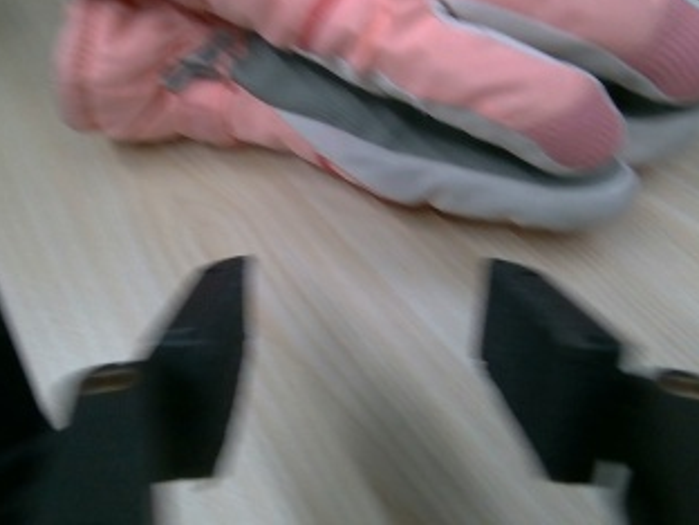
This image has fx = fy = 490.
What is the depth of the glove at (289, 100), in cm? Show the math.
Real span ≈ 18.1 cm
Edges: (57, 49), (634, 178)
Span in pixels = √((634 − 57)² + (178 − 49)²) = 591 px
Depth = focal length × real span ÷ span in pixels = 490 × 18.1 ÷ 591 = 15.0 cm
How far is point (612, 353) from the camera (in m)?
0.066
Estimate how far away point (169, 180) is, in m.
0.185
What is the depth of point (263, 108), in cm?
16.2
